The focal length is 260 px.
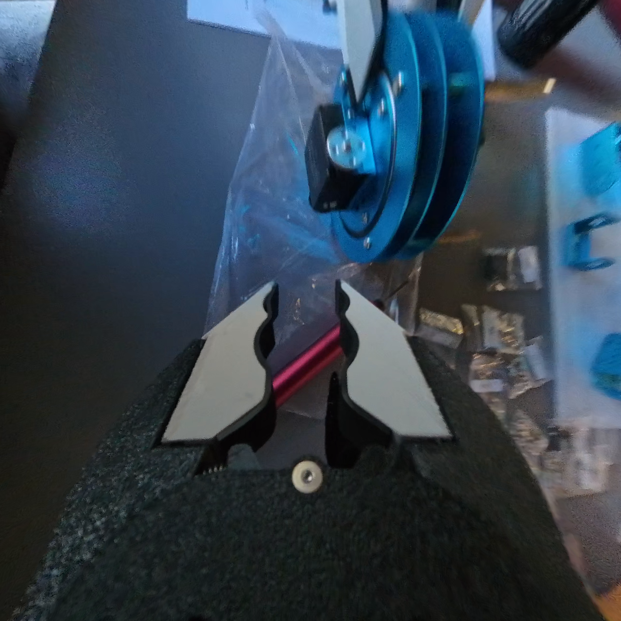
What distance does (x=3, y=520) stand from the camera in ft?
0.50

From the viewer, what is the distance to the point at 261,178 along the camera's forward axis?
8.00 inches

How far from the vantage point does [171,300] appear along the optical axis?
0.599 ft

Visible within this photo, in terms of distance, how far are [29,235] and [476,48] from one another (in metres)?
0.26

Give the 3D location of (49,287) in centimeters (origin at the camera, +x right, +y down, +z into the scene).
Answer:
(-17.0, -1.5, 16.9)

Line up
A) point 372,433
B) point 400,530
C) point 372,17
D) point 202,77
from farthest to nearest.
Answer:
1. point 202,77
2. point 372,17
3. point 372,433
4. point 400,530

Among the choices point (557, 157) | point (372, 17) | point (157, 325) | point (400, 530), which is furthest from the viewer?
point (557, 157)

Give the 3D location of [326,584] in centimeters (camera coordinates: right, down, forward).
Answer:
(0.2, 4.1, 3.9)

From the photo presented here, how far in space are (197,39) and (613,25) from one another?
0.45 meters

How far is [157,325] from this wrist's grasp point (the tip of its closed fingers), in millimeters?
111

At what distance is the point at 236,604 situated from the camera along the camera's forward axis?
37 millimetres

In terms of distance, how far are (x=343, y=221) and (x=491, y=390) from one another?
190 millimetres

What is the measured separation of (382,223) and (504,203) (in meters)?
0.20

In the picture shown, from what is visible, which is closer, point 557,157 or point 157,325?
point 157,325

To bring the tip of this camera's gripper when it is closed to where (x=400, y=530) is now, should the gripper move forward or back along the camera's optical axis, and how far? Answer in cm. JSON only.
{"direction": "back", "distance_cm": 10.8}

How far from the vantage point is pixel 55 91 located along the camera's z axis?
18.1cm

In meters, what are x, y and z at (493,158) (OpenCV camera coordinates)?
(0.175, -0.145, 0.249)

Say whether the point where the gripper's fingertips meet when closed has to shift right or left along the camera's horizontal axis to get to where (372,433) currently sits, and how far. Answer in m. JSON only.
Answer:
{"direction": "right", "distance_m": 0.017}

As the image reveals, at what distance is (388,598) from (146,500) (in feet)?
0.15

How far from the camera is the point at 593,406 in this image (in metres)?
0.24

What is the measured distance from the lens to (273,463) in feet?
0.60

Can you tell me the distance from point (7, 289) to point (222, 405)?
0.647 ft

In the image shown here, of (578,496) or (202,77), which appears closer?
(202,77)

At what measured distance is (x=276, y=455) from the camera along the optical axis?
0.18 metres

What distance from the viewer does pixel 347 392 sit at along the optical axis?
74 mm

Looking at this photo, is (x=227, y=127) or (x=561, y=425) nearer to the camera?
(x=227, y=127)

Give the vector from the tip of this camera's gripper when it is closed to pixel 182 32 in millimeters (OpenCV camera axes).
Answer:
(-98, -200, 50)
